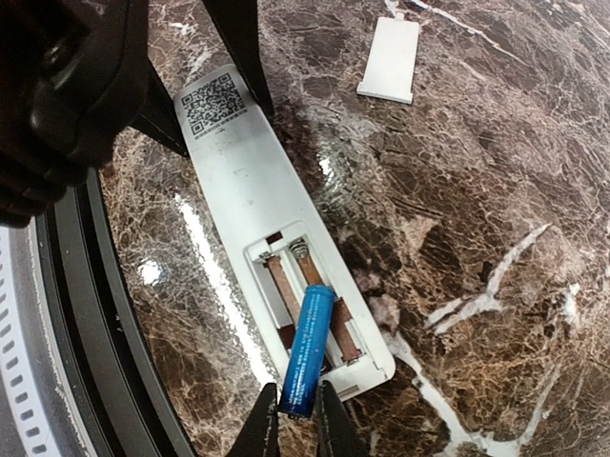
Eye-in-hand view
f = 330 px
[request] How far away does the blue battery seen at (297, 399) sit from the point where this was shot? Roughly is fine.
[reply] 8 cm
